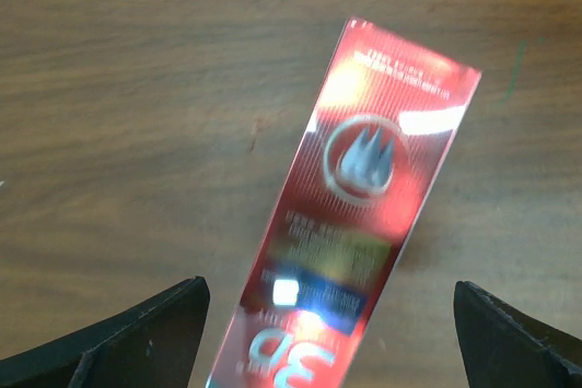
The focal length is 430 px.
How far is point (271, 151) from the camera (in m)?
0.208
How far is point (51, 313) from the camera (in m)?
0.224
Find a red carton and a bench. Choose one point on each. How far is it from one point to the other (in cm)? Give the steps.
Red carton: pixel (336, 249), depth ≈ 17.6 cm
Bench: pixel (117, 117), depth ≈ 20.7 cm
Gap across the image ≈ 12.5 cm
Depth gap = 20.7 - 17.6 = 3.1 cm
Total distance = √(gap across the image² + depth gap²) = √(12.5² + 3.1²) = 12.9 cm
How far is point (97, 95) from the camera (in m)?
0.205
